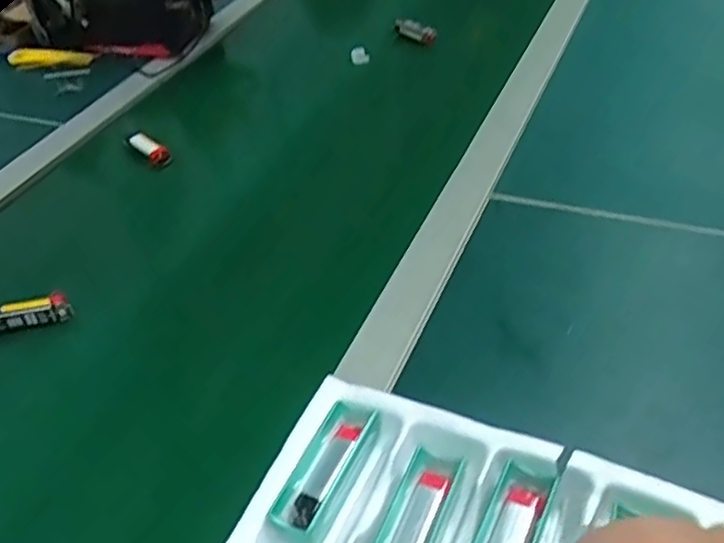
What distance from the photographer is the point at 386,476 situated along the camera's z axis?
0.364 m

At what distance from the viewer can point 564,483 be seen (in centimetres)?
34.6

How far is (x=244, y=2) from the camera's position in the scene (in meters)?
0.861

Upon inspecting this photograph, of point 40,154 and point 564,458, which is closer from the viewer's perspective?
point 564,458

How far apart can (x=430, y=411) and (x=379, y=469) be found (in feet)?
0.141

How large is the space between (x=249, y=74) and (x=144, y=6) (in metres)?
0.183

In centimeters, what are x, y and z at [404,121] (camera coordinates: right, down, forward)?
(6.3, -22.1, 100.0)

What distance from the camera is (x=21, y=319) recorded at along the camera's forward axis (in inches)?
20.11

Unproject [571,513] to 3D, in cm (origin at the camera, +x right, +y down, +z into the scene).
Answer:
(10.3, 11.9, 33.9)

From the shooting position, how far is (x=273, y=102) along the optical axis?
3.188ft

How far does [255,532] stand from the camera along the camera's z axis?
34.9 centimetres

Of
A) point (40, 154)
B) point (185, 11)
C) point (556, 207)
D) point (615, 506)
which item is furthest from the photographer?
point (185, 11)

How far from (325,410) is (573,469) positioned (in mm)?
139

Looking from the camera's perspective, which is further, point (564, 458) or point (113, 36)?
point (113, 36)

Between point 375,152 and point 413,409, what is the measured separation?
2.268 feet

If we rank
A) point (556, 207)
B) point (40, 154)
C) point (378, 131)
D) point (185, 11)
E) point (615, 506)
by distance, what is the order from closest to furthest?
point (615, 506), point (556, 207), point (40, 154), point (185, 11), point (378, 131)

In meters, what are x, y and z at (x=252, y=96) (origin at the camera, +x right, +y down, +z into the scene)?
(-0.156, -0.250, 0.965)

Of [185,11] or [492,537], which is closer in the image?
[492,537]

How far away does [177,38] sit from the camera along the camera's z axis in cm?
80.6

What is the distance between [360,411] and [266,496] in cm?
7.2

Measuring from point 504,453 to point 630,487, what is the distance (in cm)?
6.3

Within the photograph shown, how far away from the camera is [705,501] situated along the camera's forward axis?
0.328 meters

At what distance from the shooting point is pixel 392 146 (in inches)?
40.21
